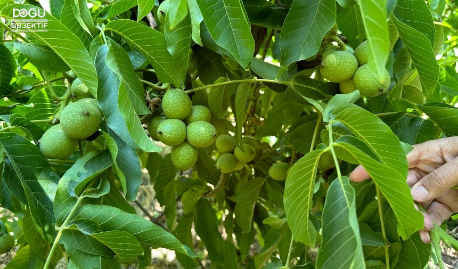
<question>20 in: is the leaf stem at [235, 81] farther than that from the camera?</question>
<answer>yes</answer>
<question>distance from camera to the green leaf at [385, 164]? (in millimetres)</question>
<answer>580</answer>
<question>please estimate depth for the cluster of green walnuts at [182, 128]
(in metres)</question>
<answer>0.681</answer>
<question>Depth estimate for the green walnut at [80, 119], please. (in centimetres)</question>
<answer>65.6</answer>
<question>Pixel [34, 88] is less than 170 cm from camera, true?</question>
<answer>yes</answer>
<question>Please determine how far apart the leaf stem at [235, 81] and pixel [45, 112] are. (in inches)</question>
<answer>10.7</answer>
